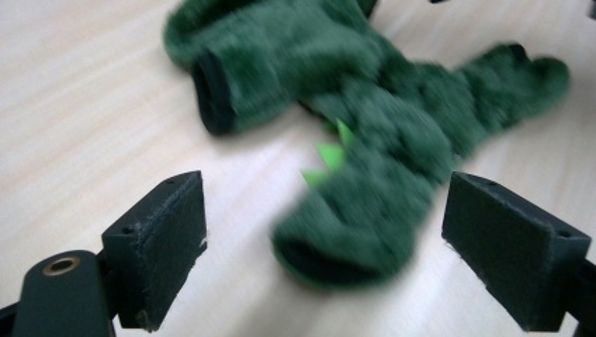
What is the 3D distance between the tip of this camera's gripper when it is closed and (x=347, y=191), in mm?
41

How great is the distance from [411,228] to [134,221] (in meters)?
0.13

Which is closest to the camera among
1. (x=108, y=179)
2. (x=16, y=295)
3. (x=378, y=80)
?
(x=16, y=295)

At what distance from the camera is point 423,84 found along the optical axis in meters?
0.20

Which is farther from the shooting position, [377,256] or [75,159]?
[75,159]

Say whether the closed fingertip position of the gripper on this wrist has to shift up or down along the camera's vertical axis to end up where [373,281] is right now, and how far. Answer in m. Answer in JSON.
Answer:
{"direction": "down", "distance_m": 0.045}

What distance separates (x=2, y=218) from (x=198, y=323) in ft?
0.39

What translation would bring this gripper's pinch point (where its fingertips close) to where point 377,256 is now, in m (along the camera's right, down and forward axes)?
(0.027, 0.033, 0.026)

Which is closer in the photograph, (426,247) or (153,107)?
(426,247)

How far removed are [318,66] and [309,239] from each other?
102 millimetres

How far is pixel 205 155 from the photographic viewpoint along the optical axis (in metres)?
0.19

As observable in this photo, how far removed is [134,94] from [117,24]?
82 millimetres

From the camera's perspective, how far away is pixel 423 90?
19.4cm

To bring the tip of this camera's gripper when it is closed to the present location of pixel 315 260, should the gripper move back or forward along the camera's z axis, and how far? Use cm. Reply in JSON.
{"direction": "forward", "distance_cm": 3.0}

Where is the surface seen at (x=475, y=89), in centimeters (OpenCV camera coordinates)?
(12.0, -5.4, 20.5)

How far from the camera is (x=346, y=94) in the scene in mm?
188

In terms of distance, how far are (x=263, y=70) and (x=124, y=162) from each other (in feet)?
0.32

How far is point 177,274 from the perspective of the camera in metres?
0.07

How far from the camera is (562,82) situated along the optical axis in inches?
8.27

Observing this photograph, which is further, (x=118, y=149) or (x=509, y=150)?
(x=509, y=150)

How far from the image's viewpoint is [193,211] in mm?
81

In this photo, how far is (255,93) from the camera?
0.581 feet

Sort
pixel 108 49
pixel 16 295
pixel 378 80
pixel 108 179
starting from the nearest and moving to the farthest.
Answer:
1. pixel 16 295
2. pixel 108 179
3. pixel 378 80
4. pixel 108 49

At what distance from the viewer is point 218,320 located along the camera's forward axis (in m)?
0.14

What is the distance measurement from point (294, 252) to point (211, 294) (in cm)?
4.6

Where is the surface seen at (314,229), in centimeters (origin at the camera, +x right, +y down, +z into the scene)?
(0.7, 2.8, 14.1)

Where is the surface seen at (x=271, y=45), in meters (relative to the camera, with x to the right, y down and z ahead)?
(-0.016, -0.074, 0.182)
